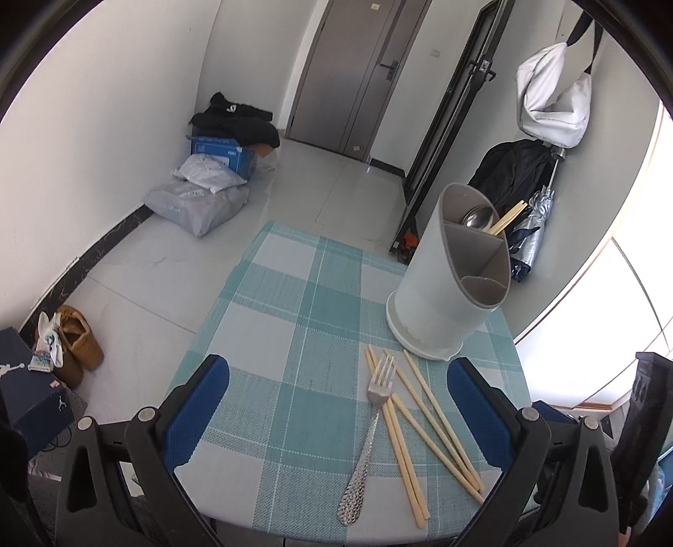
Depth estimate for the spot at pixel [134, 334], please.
approx. 0.6 m
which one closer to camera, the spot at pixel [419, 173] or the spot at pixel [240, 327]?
the spot at pixel [240, 327]
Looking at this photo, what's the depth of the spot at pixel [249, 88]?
approx. 1.3 m
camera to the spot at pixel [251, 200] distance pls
approx. 1.2 m
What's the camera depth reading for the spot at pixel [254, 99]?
approx. 1.4 m
